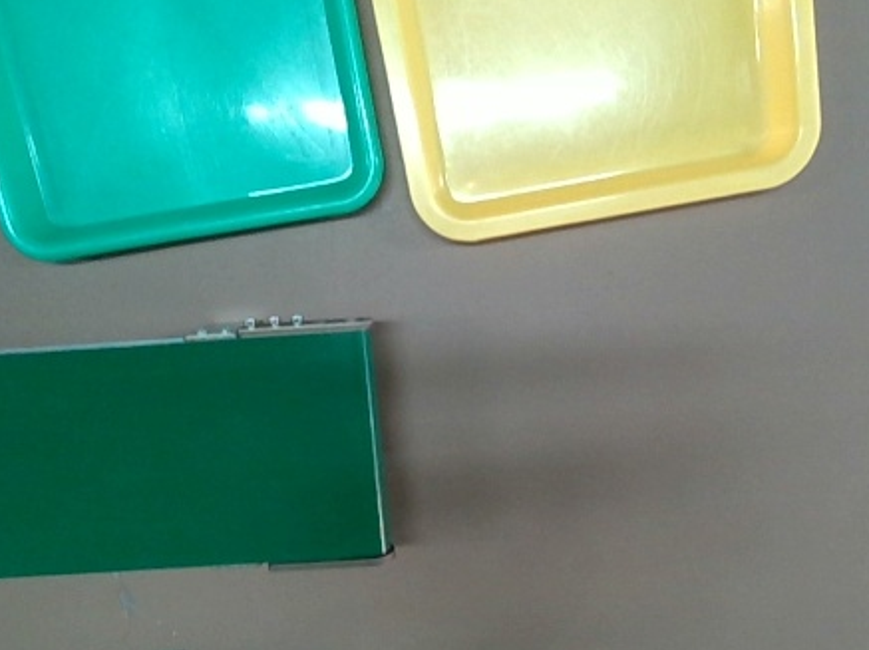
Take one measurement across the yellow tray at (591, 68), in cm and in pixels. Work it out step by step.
Physical span ≈ 26.4 cm
Opposite edges: (391, 82), (813, 54)
Apparent span = √((813 − 391)² + (82 − 54)²) = 423 px
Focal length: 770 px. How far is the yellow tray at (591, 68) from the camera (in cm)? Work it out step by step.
Distance from the camera = focal length × physical span / apparent span = 770 × 26.4 / 423 = 48.1 cm
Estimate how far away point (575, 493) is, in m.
0.572
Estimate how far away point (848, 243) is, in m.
0.530
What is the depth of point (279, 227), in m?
0.524
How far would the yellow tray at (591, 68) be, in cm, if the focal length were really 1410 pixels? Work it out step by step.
Distance from the camera = focal length × physical span / apparent span = 1410 × 26.4 / 423 = 88.0 cm
